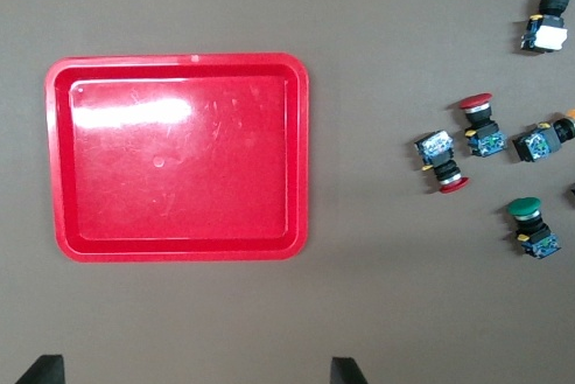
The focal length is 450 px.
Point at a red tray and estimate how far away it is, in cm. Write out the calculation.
Pixel: (177, 158)
Edge pixels: (50, 160), (308, 156)
Span in pixels = √((308 − 50)² + (160 − 156)²) = 258 px
Physical span ≈ 33.4 cm
Depth = focal length × physical span / span in pixels = 450 × 33.4 / 258 = 58.3 cm
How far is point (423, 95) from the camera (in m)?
0.597
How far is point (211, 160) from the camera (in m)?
0.609
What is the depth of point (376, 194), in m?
0.619
